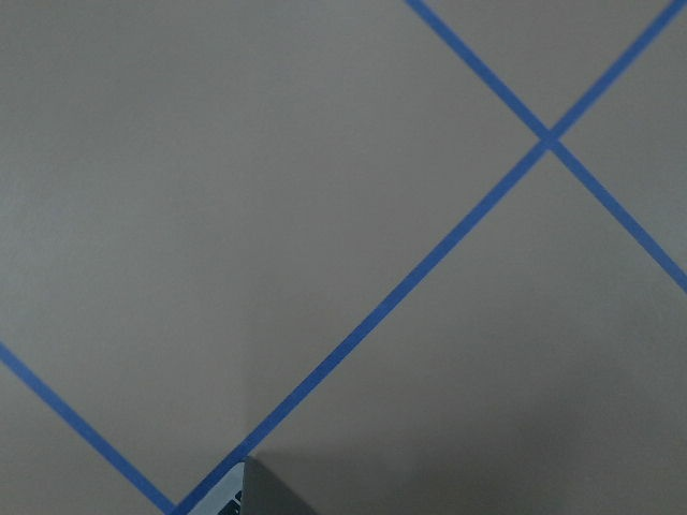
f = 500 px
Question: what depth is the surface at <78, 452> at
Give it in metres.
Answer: 0.365 m

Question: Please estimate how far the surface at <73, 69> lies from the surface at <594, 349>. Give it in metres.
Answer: 0.440 m

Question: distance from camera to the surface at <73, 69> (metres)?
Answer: 0.359 m

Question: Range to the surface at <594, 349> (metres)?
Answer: 0.382 m

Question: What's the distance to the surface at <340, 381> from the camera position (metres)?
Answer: 0.374 m

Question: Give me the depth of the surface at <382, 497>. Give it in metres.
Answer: 0.379 m

